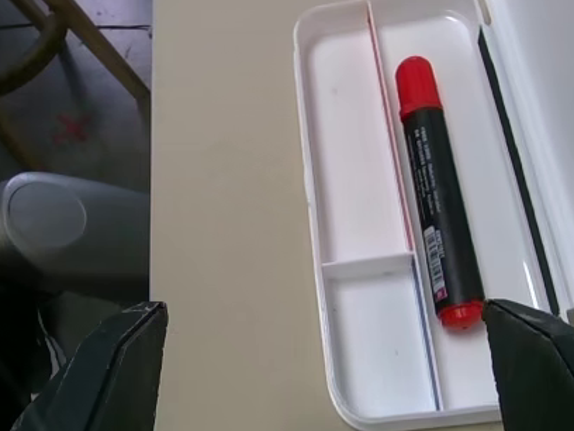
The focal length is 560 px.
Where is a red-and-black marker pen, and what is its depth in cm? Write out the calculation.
Pixel: (457, 293)
Endpoints: (417, 196), (459, 189)
Apparent size = sqrt((459 - 417)^2 + (196 - 189)^2) = 43 px
Physical size: about 1.6 cm
Depth = focal length * physical size / apparent size = 560 * 1.6 / 43 = 20.8 cm
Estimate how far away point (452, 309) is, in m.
0.199
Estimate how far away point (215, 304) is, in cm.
23.1
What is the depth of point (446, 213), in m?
0.211
